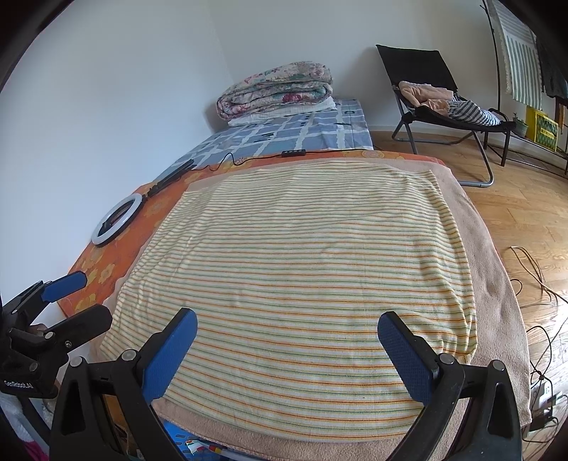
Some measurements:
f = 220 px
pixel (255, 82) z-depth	39.8 in.
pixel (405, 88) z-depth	33.9 in.
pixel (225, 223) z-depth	15.2 in.
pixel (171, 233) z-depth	16.3 in.
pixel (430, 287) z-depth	8.5 in.
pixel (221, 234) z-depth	14.4 in.
